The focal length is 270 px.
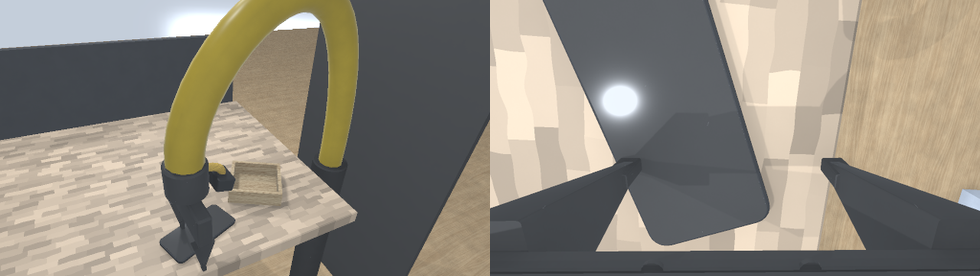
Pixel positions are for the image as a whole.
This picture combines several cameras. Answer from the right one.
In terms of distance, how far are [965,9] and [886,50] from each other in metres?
0.25

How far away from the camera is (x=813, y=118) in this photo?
139 millimetres

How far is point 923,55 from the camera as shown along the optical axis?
0.86 metres

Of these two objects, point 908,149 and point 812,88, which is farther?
point 908,149

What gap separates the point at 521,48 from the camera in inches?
5.16

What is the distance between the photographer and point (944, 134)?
93.2 centimetres

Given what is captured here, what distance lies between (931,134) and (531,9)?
44.04 inches

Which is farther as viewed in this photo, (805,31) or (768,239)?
(768,239)

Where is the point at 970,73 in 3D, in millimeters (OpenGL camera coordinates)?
(761, 209, -877)

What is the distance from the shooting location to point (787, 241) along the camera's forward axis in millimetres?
159

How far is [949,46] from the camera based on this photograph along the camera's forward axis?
855 millimetres

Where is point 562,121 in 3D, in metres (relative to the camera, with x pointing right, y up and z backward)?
(-0.090, 0.008, -0.141)

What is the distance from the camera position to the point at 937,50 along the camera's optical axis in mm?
859

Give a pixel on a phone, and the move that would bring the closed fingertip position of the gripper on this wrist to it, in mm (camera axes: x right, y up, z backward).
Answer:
[667, 111], offset (-31, 26, 8)

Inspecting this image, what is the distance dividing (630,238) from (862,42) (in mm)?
909

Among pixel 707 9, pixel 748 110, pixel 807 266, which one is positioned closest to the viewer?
pixel 807 266

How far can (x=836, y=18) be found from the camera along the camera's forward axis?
0.415 feet

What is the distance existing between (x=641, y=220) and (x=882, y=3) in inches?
37.42
